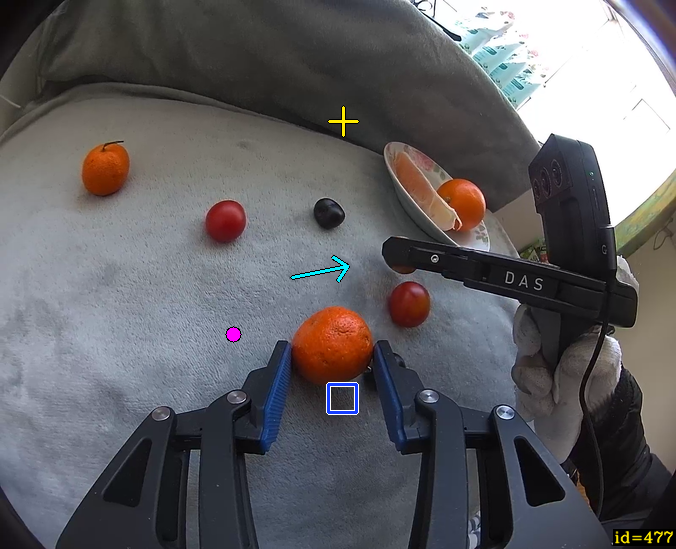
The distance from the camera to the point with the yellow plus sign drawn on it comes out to 0.267 m.
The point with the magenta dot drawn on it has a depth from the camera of 0.124 m.
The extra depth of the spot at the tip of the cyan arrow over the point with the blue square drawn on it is 0.055 m.
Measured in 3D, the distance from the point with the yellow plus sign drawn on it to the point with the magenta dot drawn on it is 0.266 m.
